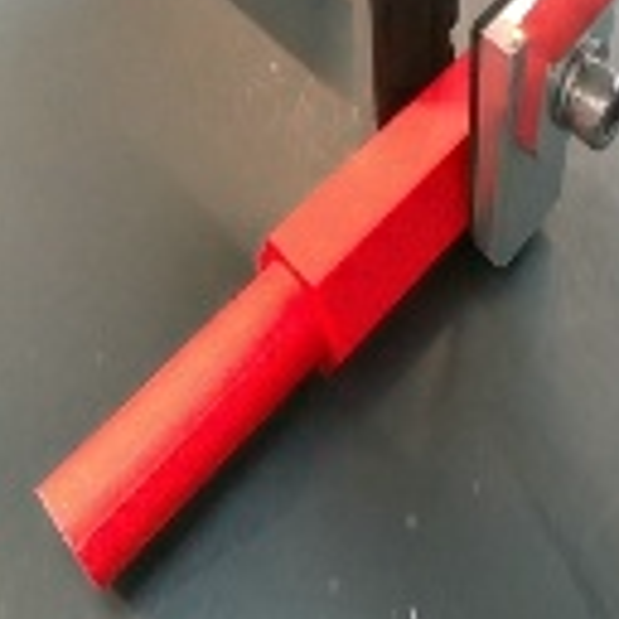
Find the depth of the surface at <606, 582>.

11.4 centimeters

Find the depth of the surface at <74, 326>.

14.9 centimeters

Find the depth of the surface at <597, 394>.

13.0 centimeters

Find the depth of the surface at <244, 573>.

12.3 centimeters

